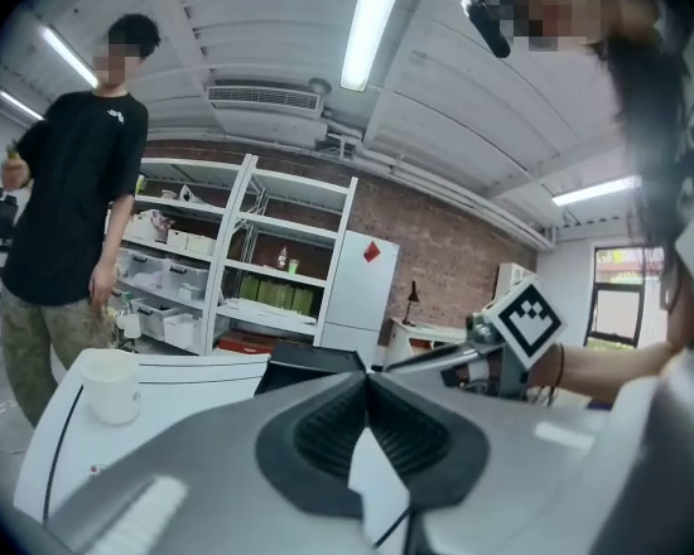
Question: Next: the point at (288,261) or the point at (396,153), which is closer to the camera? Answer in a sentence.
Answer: It's the point at (288,261).

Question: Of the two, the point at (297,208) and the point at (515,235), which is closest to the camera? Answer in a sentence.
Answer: The point at (297,208) is closest.

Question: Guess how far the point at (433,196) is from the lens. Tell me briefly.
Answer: Approximately 2.5 meters.

